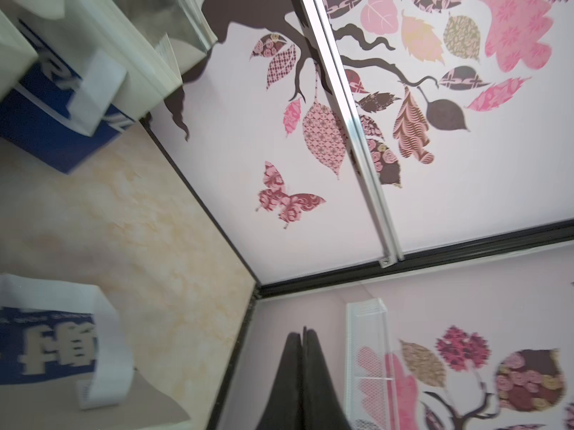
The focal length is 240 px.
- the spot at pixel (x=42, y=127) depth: 30.3 cm
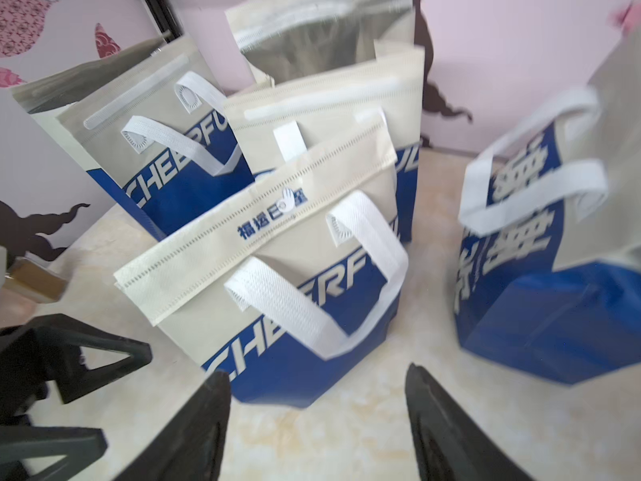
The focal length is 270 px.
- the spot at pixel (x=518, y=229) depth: 24.6 cm
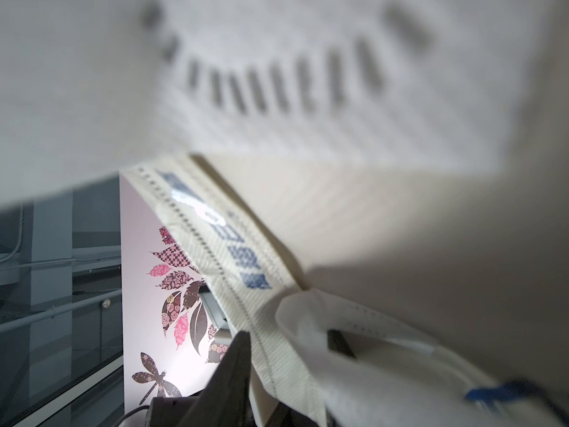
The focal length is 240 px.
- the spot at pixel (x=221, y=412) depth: 6.2 cm
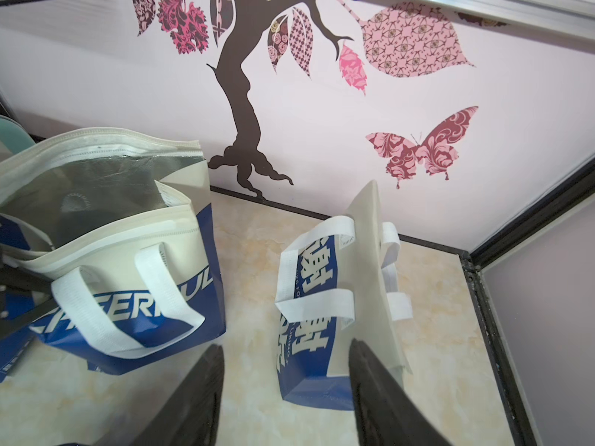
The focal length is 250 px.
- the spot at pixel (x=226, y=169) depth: 59.5 cm
